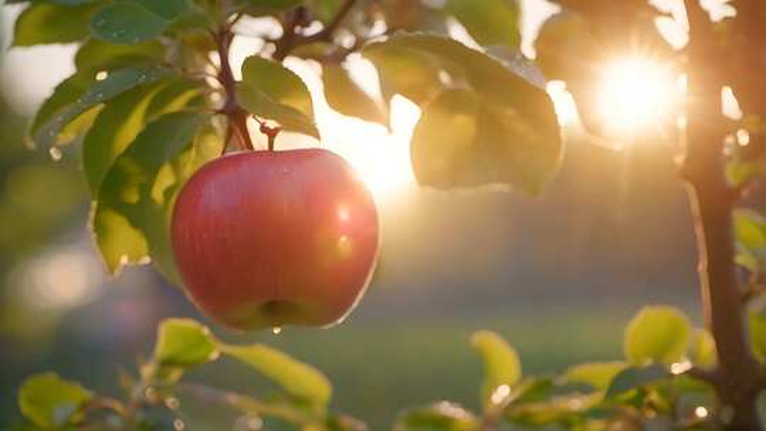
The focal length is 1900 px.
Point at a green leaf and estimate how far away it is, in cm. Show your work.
Pixel: (481, 119)
Edges: (389, 38), (546, 180)
Apparent size = √((546 − 389)² + (180 − 38)²) = 212 px
Physical size ≈ 7.9 cm
Distance from the camera = focal length × physical size / apparent size = 1900 × 7.9 / 212 = 70.8 cm
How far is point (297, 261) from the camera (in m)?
0.682
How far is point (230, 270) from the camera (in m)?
0.684
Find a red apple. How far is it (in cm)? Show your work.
Pixel: (275, 238)
Edges: (172, 241), (378, 236)
Apparent size = √((378 − 172)² + (241 − 236)²) = 206 px
Physical size ≈ 7.4 cm
Distance from the camera = focal length × physical size / apparent size = 1900 × 7.4 / 206 = 68.3 cm
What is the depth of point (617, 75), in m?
0.748
